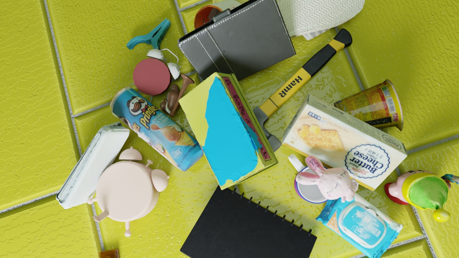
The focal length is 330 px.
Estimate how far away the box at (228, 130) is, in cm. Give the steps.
Edges: (204, 79), (253, 175)
Actual span across the line of sight ≈ 22.7 cm
Apparent span = √((253 − 204)² + (175 − 79)²) = 108 px
Depth = focal length × actual span / apparent span = 330 × 22.7 / 108 = 69.4 cm
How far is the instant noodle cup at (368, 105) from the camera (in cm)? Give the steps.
Edges: (333, 105), (400, 105)
Actual span across the line of sight ≈ 13.7 cm
Apparent span = 400 − 333 = 67 px
Depth = focal length × actual span / apparent span = 330 × 13.7 / 67 = 67.5 cm
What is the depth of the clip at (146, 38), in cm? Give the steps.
Edges: (127, 48), (170, 23)
Actual span across the line of sight ≈ 12.1 cm
Apparent span = √((170 − 127)² + (48 − 23)²) = 50 px
Depth = focal length × actual span / apparent span = 330 × 12.1 / 50 = 79.9 cm
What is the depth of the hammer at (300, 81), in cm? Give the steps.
Edges: (345, 29), (268, 141)
Actual span across the line of sight ≈ 30.5 cm
Apparent span = √((345 − 268)² + (141 − 29)²) = 136 px
Depth = focal length × actual span / apparent span = 330 × 30.5 / 136 = 74.0 cm
